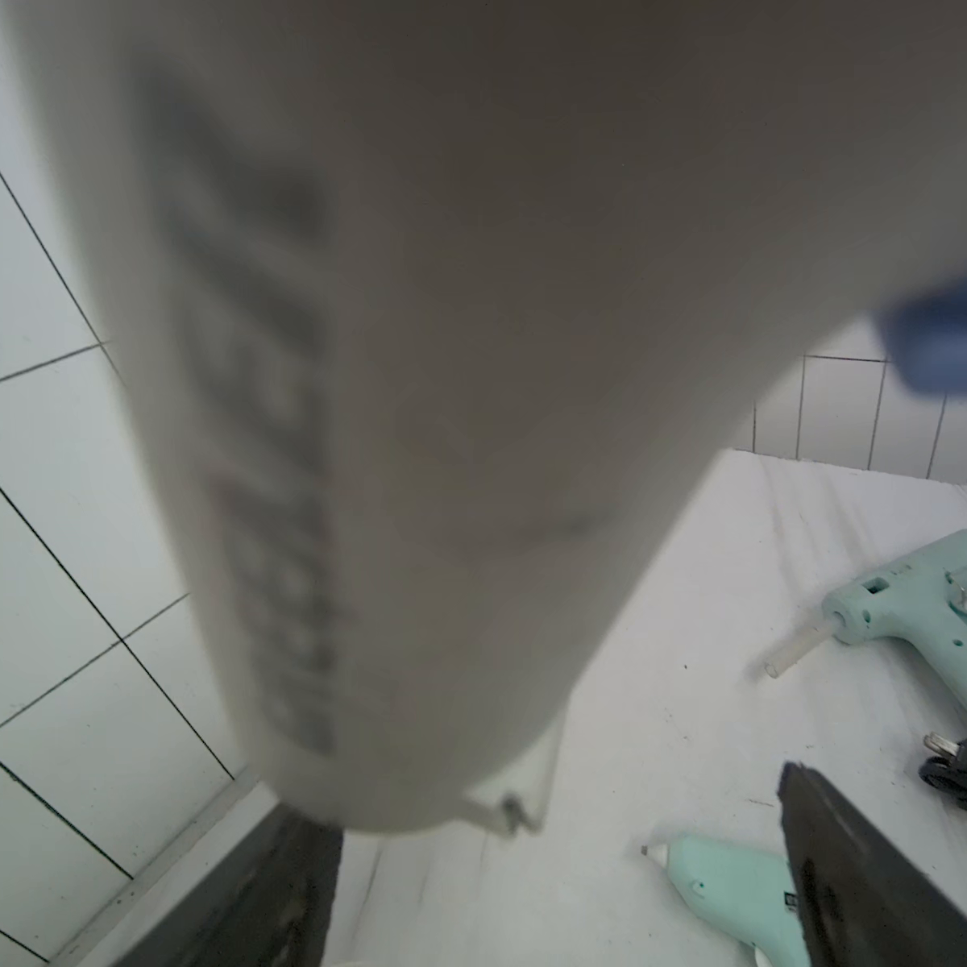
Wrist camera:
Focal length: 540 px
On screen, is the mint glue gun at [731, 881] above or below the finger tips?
Below
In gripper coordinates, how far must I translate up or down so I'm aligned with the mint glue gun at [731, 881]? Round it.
Down 22 cm
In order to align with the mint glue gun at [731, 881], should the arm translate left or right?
Right
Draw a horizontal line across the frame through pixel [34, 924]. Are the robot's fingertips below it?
No
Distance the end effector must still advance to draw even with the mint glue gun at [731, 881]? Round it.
Approx. 11 cm
